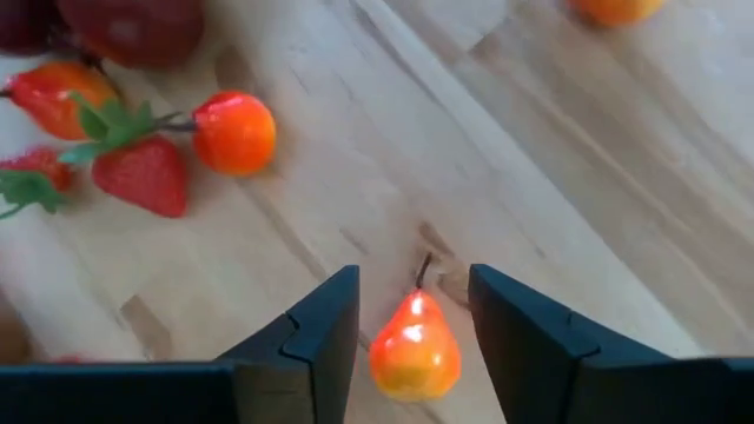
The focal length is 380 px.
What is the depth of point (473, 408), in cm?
14.4
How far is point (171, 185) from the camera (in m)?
0.149
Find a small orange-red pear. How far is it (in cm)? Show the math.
Position in the image: (414, 342)
Edges: (370, 346), (446, 322)
Apparent span = sqrt((446 - 370)**2 + (346 - 322)**2) = 80 px
True span ~ 2.8 cm
Distance from the camera = focal length * true span / apparent span = 380 * 2.8 / 80 = 13.3 cm
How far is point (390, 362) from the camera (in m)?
0.124
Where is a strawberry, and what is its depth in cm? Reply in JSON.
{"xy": [140, 174], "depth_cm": 14.1}
